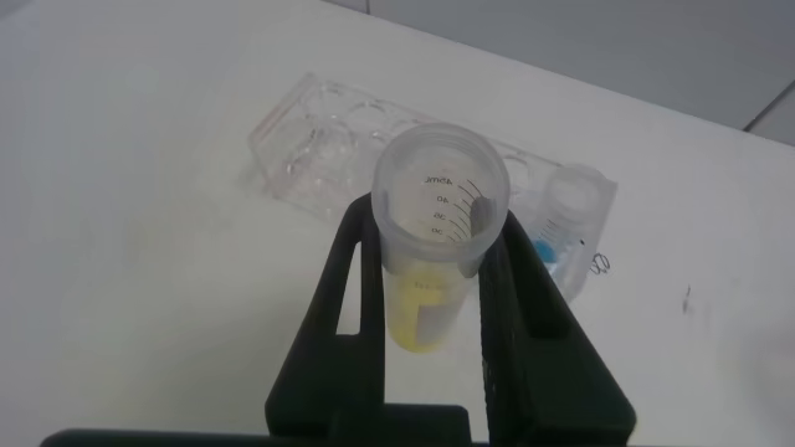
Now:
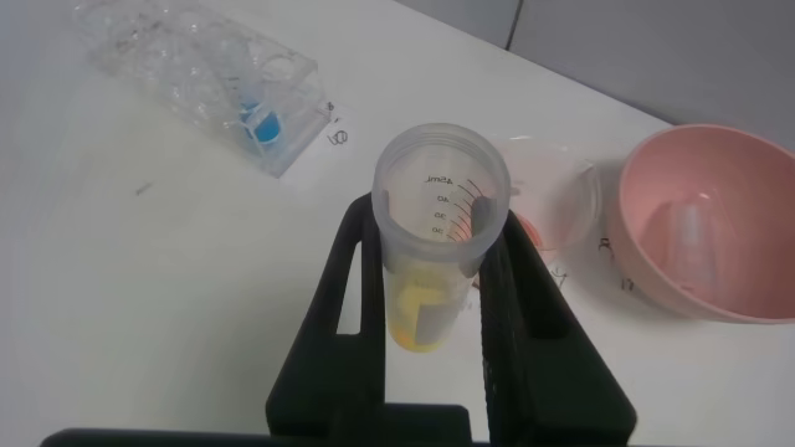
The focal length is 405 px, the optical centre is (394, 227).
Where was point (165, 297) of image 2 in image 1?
out of view
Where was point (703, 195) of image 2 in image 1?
out of view
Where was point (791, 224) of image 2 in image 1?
out of view
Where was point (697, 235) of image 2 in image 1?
out of view
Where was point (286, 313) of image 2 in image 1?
out of view
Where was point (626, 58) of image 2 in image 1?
out of view
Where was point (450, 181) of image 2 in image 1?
moved
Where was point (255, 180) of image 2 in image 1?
hidden
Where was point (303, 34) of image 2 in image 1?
[485, 127]
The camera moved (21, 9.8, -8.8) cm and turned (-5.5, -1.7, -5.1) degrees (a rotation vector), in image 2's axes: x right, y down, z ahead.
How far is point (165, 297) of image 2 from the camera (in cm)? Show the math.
In image 1: out of view, so can't triangulate
Depth ~ 32.7 cm
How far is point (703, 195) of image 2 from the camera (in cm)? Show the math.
In image 1: out of view, so can't triangulate
Depth ~ 33.2 cm
